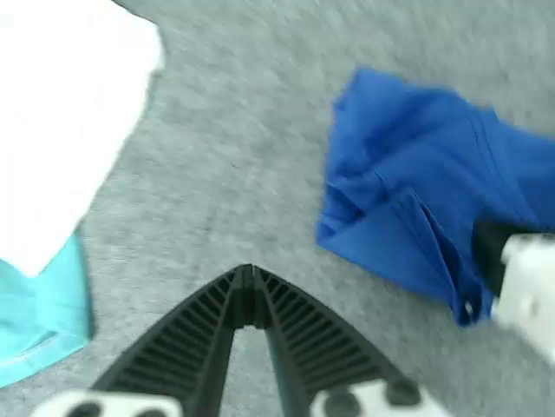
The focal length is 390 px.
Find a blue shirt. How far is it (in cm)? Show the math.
Pixel: (416, 200)
Opposite edges: (390, 279), (473, 107)
Span in the image = √((473 − 390)² + (279 − 107)²) = 191 px
True span ≈ 13.6 cm
Depth = focal length × true span / span in the image = 390 × 13.6 / 191 = 27.8 cm
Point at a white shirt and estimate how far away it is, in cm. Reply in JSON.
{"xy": [61, 113], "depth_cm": 27.3}
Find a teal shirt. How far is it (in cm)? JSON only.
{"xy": [35, 313], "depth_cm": 27.0}
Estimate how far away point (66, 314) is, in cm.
26.5
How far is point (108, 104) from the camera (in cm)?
27.9
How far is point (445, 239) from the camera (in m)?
0.27
